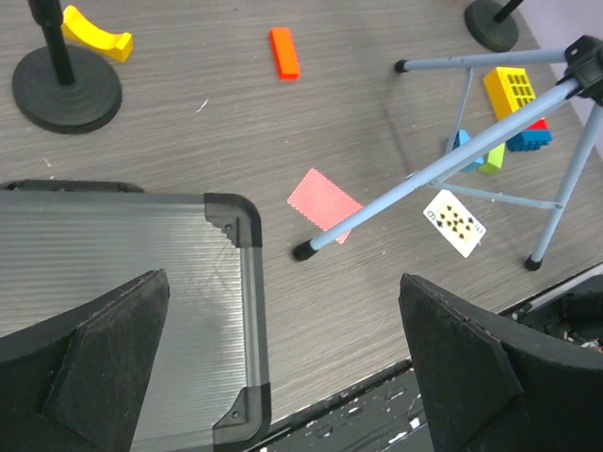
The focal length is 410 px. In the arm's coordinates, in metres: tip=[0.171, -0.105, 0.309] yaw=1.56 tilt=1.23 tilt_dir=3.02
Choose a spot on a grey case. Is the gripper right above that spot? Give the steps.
Grey case: at (5, 256)
Spot straight below the gripper: (210, 328)
Gap right in the image ≈ -0.149 m
Gap up in the image ≈ 0.044 m
Image right, in the arm's axes = (cos(yaw), sin(yaw)) = (cos(1.56), sin(1.56)) = (0.011, 1.000)
Image up, in the arm's axes = (-sin(yaw), cos(yaw)) = (-1.000, 0.011)
Move = gap right × image right + gap up × image up = -0.149 × (0.011, 1.000) + 0.044 × (-1.000, 0.011) = (-0.046, -0.149) m
Goal = tip + move = (0.171, -0.105) + (-0.046, -0.149) = (0.125, -0.254) m
Length of the move = √((-0.046)² + (-0.149)²) = 0.156 m
Lined up (within 0.02 m)? 0.156 ≥ 0.02, so no
